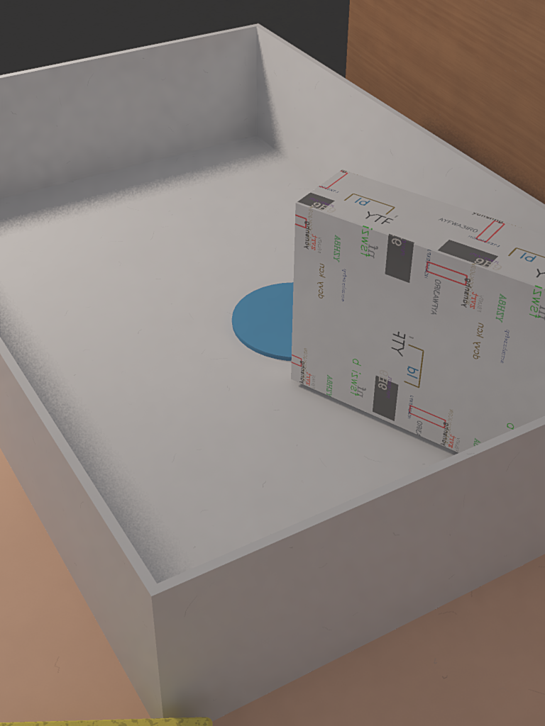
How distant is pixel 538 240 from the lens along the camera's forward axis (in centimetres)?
64.2

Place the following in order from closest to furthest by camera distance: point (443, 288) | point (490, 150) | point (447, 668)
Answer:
point (447, 668) < point (443, 288) < point (490, 150)

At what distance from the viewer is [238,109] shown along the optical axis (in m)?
1.072

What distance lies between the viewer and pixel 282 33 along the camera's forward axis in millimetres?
3200

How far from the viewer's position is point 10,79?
92.8 cm

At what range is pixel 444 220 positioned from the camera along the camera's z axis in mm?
661

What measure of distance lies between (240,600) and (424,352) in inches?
9.53

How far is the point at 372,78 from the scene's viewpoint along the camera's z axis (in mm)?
1230

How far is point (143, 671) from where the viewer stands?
1.750 ft

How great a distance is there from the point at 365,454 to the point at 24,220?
1.405 feet

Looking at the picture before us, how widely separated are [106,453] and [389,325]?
0.212 m

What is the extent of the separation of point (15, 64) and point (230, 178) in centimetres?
219.1

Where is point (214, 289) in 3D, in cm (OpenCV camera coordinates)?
(-4.9, -6.2, 87.0)

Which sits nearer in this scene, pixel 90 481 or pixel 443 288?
pixel 90 481

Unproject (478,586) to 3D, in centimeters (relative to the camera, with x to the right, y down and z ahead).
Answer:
(12.4, 13.5, 62.6)

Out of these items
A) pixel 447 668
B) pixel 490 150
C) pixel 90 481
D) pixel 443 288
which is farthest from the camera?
pixel 490 150

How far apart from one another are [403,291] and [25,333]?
0.320 metres

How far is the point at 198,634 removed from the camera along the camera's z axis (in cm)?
50.3

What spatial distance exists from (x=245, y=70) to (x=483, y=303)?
1.696ft

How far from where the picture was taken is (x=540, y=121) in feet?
3.154

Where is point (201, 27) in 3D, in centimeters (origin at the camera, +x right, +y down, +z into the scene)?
(-22.0, -104.9, 323.6)

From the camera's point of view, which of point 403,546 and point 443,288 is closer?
point 403,546

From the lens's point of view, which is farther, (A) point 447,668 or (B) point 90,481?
(A) point 447,668
